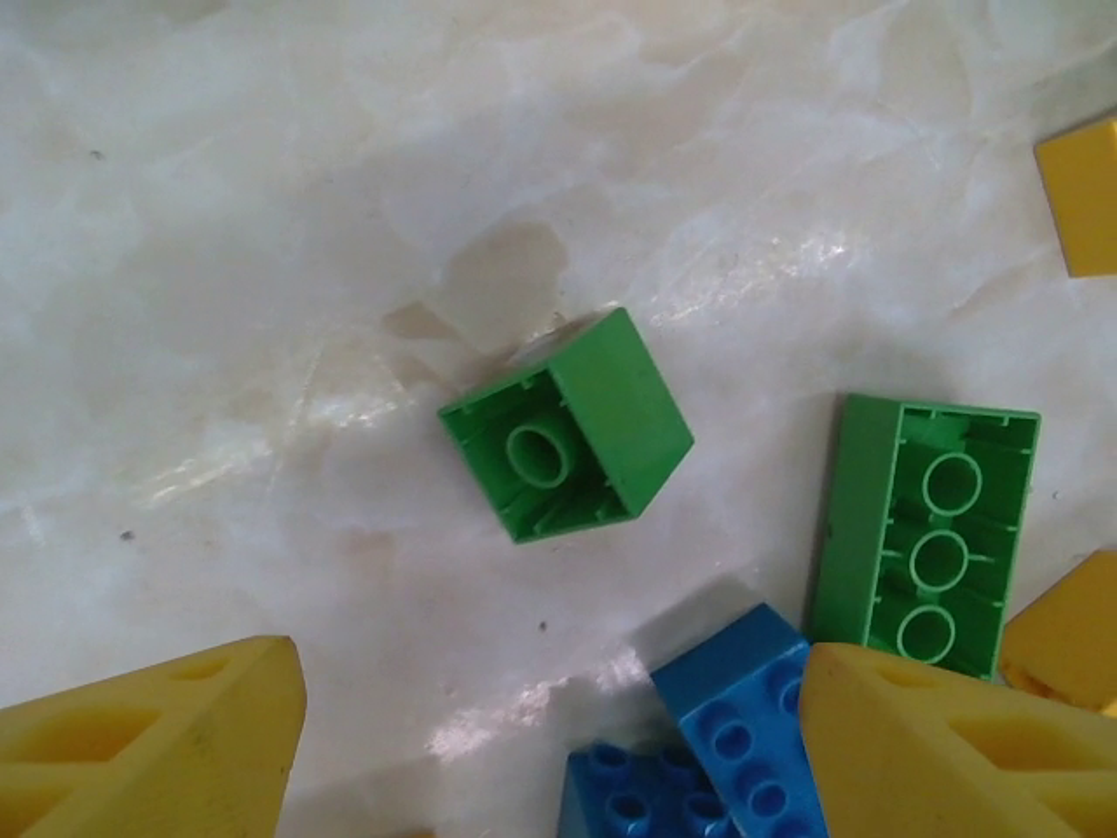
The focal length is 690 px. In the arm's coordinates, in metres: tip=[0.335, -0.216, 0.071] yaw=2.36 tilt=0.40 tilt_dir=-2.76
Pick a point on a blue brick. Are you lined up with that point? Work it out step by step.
Blue brick: at (618, 793)
Going straight down, the gripper lands at: (509, 559)
Gap right in the image ≈ 0.020 m
Gap up in the image ≈ -0.044 m
Image right, in the arm's axes = (cos(yaw), sin(yaw)) = (cos(2.36), sin(2.36)) = (-0.710, 0.704)
Image up, in the arm's axes = (-sin(yaw), cos(yaw)) = (-0.704, -0.710)
Move = gap right × image right + gap up × image up = 0.020 × (-0.710, 0.704) + (-0.044) × (-0.704, -0.710) = (0.017, 0.045) m
New position = tip + move = (0.335, -0.216) + (0.017, 0.045) = (0.352, -0.171) m
Distance to move = √(0.017² + 0.045²) = 0.048 m
Lined up (within 0.02 m)? 0.048 ≥ 0.02, so no
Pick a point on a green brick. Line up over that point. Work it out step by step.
Green brick: at (571, 444)
Going straight down, the gripper lands at: (509, 559)
Gap right in the image ≈ 0.008 m
Gap up in the image ≈ 0.028 m
Image right, in the arm's axes = (cos(yaw), sin(yaw)) = (cos(2.36), sin(2.36)) = (-0.710, 0.704)
Image up, in the arm's axes = (-sin(yaw), cos(yaw)) = (-0.704, -0.710)
Move = gap right × image right + gap up × image up = 0.008 × (-0.710, 0.704) + 0.028 × (-0.704, -0.710) = (-0.025, -0.014) m
New position = tip + move = (0.335, -0.216) + (-0.025, -0.014) = (0.310, -0.230) m
Distance to move = √((-0.025)² + (-0.014)²) = 0.029 m
Already lined up (within 0.02 m)? 0.029 ≥ 0.02, so no
